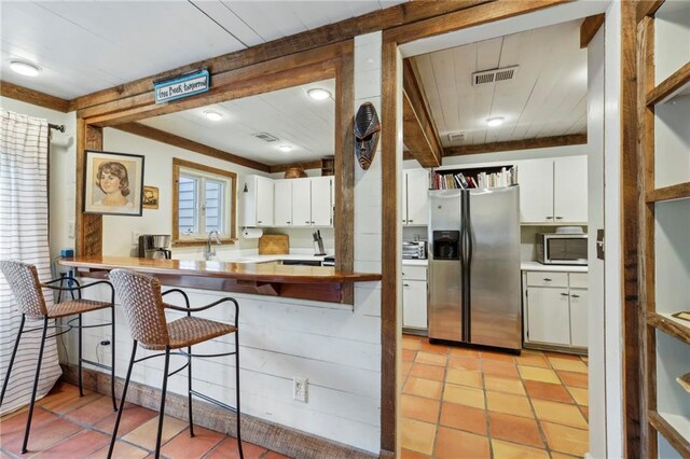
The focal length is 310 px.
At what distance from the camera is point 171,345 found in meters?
1.37

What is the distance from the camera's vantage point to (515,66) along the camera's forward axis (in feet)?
6.98

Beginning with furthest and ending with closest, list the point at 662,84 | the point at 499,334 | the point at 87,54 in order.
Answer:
the point at 499,334 > the point at 87,54 > the point at 662,84

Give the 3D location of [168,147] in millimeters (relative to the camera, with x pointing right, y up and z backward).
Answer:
(-1962, 918, -3424)

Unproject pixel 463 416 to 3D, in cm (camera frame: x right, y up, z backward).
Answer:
(81, -129, -212)

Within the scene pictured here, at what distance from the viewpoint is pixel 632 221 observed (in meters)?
1.20

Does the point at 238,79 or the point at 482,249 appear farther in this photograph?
the point at 482,249

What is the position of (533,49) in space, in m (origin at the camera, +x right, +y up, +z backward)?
(1.19, 1.14, -1.94)

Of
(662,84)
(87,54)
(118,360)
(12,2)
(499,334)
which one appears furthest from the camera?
(499,334)

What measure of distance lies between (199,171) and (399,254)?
3.25 metres

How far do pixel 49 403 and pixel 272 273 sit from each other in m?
2.20

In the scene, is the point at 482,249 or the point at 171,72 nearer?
the point at 171,72

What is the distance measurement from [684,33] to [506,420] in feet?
7.22

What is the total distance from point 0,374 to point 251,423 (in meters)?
1.91

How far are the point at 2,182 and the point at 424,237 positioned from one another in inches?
161

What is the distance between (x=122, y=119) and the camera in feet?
7.95

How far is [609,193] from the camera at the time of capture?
4.26ft

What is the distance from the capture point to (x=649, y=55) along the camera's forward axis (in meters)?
1.13

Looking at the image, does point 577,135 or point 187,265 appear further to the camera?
point 577,135

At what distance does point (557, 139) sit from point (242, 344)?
4.08m

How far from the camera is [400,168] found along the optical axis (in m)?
1.56

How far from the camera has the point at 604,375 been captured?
4.65ft

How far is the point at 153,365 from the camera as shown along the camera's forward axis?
2195mm
